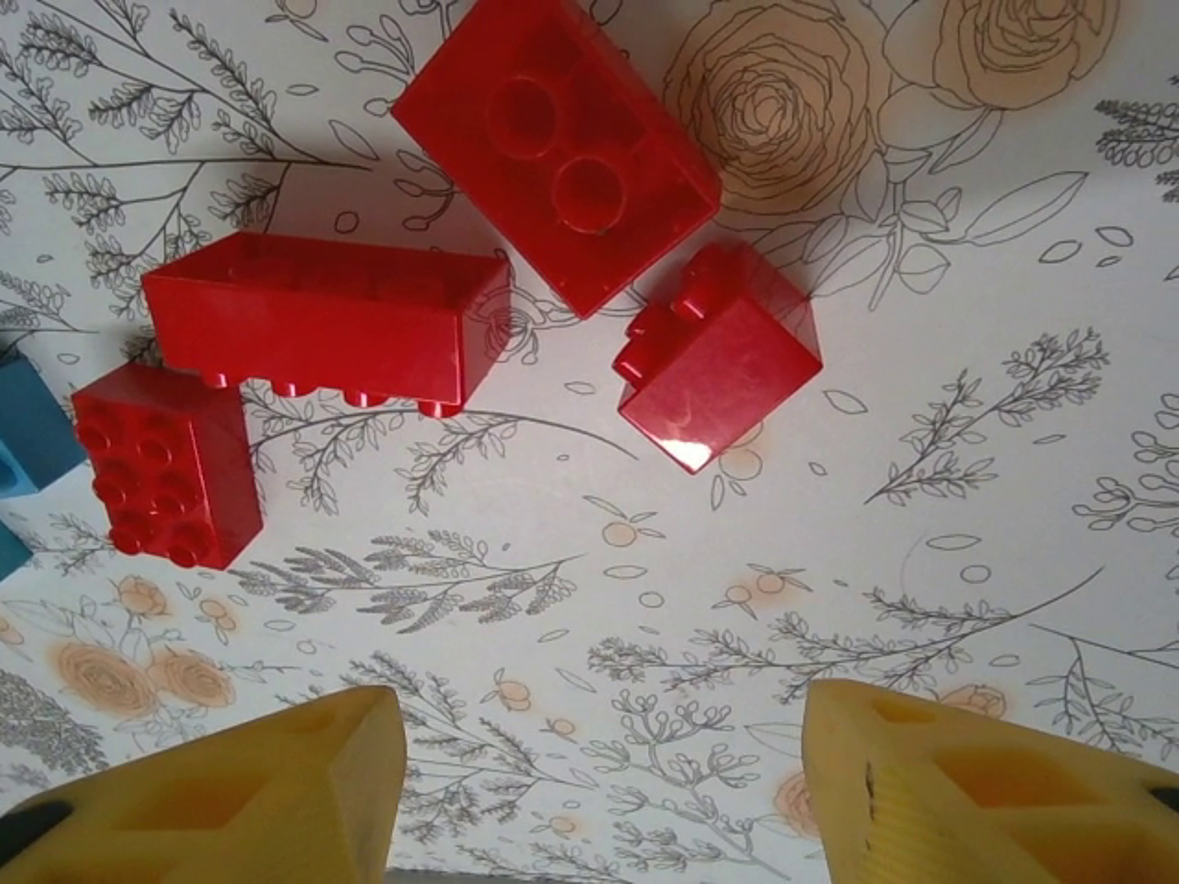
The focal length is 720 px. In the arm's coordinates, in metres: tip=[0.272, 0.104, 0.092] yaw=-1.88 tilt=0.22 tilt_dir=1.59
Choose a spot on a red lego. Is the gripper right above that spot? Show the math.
Red lego: pixel (166, 442)
Spot straight below the gripper: (672, 423)
Gap right in the image ~ -0.117 m
Gap up in the image ~ -0.005 m
Image right, in the arm's axes = (cos(yaw), sin(yaw)) = (cos(-1.88), sin(-1.88)) = (-0.304, -0.953)
Image up, in the arm's axes = (-sin(yaw), cos(yaw)) = (0.953, -0.304)
Move = gap right * image right + gap up * image up = -0.117 * (-0.304, -0.953) + (-0.005) * (0.953, -0.304) = (0.031, 0.113) m
Target = tip + move = (0.272, 0.104) + (0.031, 0.113) = (0.303, 0.217) m
Length of the move = sqrt(0.031**2 + 0.113**2) = 0.117 m
Lined up (within 0.02 m)? 0.117 >= 0.02, so no
